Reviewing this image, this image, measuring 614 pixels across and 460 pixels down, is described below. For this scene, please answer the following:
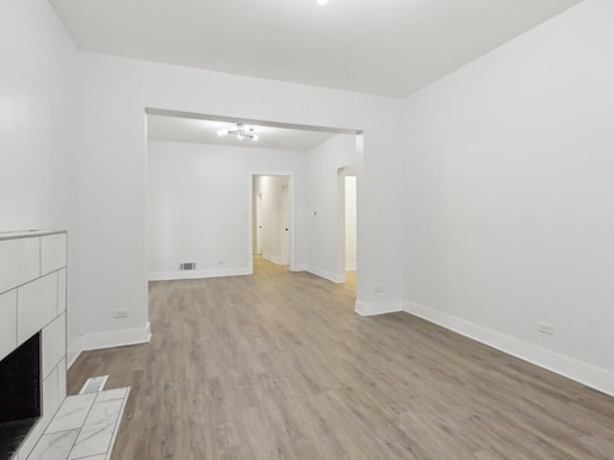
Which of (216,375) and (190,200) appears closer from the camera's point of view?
(216,375)

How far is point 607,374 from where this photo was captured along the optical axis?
2181 mm

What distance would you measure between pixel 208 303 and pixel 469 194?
12.4 feet

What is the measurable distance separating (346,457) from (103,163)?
3.26 metres

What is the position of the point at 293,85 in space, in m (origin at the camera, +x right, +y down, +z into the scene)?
(-0.14, -1.68, 3.93)

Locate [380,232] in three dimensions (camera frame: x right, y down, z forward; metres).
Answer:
(0.97, 0.04, 4.29)

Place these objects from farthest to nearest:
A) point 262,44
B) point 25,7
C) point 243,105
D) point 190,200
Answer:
point 190,200
point 243,105
point 262,44
point 25,7

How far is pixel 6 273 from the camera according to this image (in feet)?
5.20

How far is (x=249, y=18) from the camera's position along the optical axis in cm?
271

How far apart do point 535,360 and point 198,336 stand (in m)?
3.17

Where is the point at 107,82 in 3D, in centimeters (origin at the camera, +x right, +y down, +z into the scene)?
(-189, -141, 337)

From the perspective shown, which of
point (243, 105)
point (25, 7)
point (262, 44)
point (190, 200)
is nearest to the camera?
point (25, 7)

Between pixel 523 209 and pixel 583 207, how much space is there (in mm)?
479

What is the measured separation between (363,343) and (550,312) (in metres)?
1.63

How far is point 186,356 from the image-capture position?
3.03 m

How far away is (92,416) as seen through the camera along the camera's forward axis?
6.94 ft

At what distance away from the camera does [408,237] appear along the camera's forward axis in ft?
14.1

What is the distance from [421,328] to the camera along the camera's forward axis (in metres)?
3.67

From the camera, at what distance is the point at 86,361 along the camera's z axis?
9.79 feet

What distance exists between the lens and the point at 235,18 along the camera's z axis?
272 cm

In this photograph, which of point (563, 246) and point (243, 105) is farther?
point (243, 105)

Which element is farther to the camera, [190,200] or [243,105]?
[190,200]

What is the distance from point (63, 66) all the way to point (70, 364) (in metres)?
2.48
